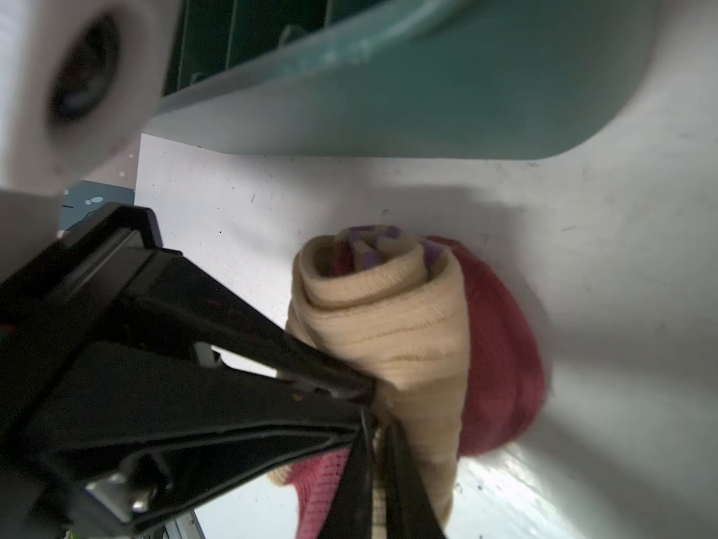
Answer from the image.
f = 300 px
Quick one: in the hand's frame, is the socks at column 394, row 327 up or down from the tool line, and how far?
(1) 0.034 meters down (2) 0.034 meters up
2
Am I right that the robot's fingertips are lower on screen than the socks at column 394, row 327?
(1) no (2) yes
2
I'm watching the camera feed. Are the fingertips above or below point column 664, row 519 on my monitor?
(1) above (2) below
1
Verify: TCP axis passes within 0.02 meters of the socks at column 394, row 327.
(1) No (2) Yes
1
